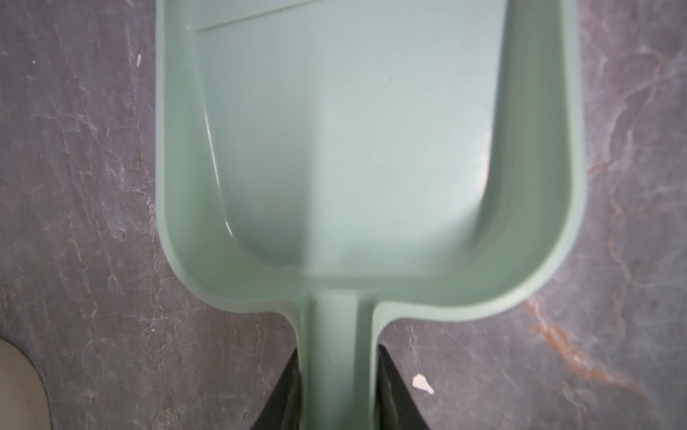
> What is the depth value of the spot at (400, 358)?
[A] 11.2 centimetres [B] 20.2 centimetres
A
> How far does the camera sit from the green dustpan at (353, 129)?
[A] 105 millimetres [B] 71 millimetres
A
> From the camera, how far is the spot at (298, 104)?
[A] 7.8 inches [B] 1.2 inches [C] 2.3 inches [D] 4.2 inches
D
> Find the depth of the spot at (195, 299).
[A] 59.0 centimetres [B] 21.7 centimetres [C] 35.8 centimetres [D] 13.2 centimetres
D
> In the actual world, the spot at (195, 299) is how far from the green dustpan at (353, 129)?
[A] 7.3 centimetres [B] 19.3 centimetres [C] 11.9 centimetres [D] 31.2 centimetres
C
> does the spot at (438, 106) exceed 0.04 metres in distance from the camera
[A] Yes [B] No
A
